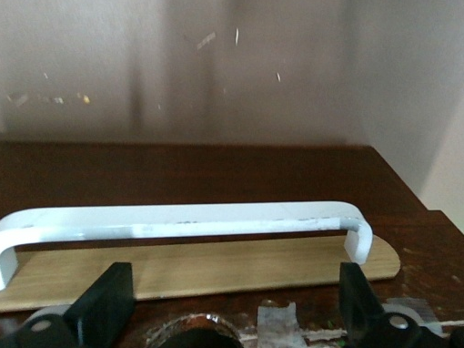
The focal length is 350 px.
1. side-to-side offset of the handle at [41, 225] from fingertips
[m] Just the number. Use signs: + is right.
-0.074
